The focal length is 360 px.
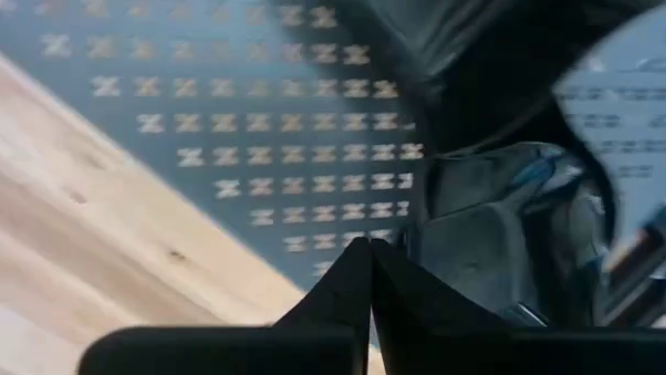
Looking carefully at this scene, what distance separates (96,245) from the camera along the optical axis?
0.809 ft

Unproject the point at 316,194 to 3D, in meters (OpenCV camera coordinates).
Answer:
(-0.012, 0.005, 0.264)

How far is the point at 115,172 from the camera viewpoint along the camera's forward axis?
0.780ft

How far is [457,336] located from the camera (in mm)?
48

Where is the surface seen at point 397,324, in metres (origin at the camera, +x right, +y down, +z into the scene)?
(0.013, 0.028, 0.074)

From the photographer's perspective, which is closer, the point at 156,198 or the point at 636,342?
the point at 636,342

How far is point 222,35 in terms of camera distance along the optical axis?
0.229m

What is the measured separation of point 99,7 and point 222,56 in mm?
74

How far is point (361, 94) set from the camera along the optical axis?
9.88 inches

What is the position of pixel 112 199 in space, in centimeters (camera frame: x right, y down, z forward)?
(-14.8, 0.8, 24.1)

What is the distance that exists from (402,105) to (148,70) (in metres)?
0.169

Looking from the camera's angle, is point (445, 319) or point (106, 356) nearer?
point (106, 356)

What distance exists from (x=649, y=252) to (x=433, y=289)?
40.1 centimetres

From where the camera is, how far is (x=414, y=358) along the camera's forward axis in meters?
0.064

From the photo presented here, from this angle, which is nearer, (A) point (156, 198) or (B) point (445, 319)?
(B) point (445, 319)

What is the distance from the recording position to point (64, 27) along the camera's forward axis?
214mm

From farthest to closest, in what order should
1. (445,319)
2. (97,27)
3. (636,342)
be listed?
1. (97,27)
2. (445,319)
3. (636,342)

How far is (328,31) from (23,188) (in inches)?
8.70

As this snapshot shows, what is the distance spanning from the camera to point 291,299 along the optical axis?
282 mm

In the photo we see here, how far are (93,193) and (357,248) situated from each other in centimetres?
21.8

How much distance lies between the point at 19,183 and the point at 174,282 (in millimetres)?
116

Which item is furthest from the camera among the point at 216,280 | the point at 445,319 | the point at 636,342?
the point at 216,280

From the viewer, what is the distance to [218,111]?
9.43 inches
